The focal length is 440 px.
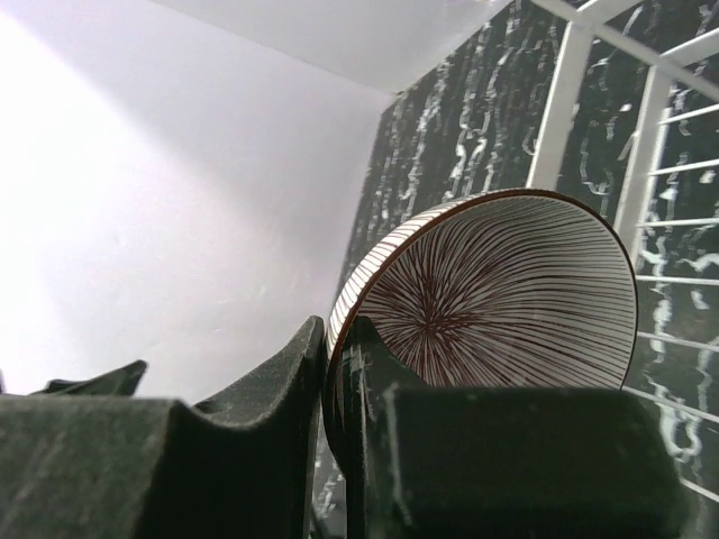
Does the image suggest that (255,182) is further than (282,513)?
Yes

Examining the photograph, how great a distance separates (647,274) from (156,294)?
79.6cm

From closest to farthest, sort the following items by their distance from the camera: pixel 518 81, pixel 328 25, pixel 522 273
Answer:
pixel 522 273 < pixel 518 81 < pixel 328 25

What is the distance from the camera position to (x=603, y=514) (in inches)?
1.15

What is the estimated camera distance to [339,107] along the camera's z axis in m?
0.88

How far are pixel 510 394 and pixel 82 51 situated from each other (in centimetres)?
94.2

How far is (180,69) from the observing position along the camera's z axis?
789 millimetres

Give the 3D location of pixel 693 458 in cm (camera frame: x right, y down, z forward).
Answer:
(15.7, 8.7, 20.6)

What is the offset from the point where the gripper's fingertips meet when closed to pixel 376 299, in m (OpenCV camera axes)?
(0.014, -0.008, 0.009)

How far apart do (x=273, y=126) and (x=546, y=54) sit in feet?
1.85

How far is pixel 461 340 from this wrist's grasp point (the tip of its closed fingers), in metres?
0.06

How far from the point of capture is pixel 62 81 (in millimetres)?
741

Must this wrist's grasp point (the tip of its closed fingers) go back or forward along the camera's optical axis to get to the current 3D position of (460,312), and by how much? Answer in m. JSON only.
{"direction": "forward", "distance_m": 0.025}

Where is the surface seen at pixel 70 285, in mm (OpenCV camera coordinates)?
(-519, 22, 783)

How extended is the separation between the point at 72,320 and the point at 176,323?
0.18 meters

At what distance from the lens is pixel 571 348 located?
0.555 feet

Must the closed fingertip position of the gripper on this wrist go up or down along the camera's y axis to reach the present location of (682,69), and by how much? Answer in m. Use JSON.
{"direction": "up", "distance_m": 0.115}

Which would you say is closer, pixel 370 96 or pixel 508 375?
pixel 508 375

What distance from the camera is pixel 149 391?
846 millimetres

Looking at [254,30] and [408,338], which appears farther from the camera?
[254,30]

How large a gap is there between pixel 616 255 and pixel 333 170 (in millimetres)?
781

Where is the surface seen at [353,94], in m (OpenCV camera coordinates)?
(-0.014, -0.358, 0.883)

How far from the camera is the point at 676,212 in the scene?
246 mm

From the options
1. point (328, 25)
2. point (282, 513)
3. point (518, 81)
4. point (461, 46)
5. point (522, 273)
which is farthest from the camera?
point (328, 25)

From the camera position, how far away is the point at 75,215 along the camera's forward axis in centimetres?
77.3

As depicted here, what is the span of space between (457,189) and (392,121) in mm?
369

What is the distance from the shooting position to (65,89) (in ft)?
2.44
